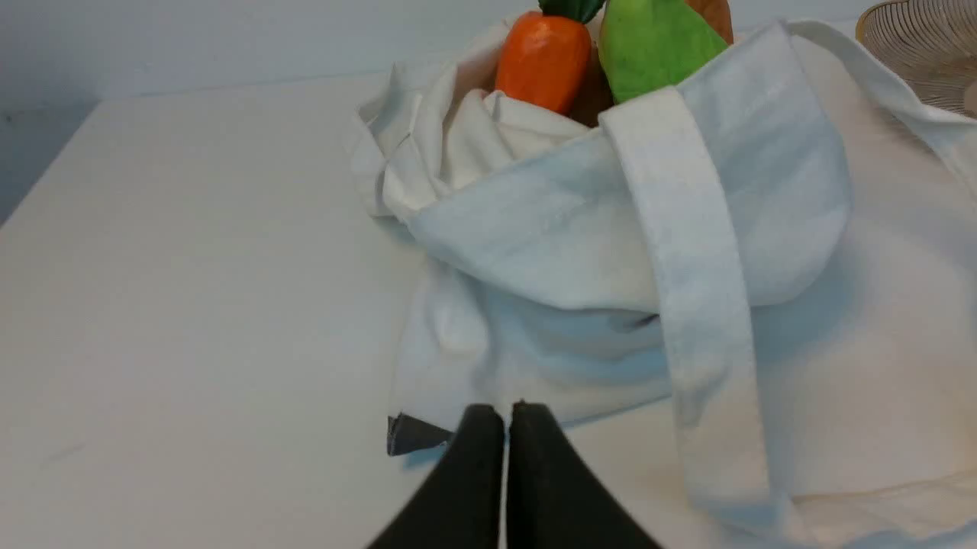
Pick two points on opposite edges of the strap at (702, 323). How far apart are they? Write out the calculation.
Actual size ≈ 13.5 cm
Endpoints: (648, 95), (746, 507)
Apparent size = √((746 − 648)² + (507 − 95)²) = 423 px
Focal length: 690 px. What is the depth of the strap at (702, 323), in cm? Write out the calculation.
Depth = focal length × actual size / apparent size = 690 × 13.5 / 423 = 22.0 cm
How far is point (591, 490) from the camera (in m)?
0.086
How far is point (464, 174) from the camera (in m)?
0.270
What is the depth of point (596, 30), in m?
0.304
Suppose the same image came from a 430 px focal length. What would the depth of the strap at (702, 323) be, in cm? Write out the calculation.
Depth = focal length × actual size / apparent size = 430 × 13.5 / 423 = 13.7 cm
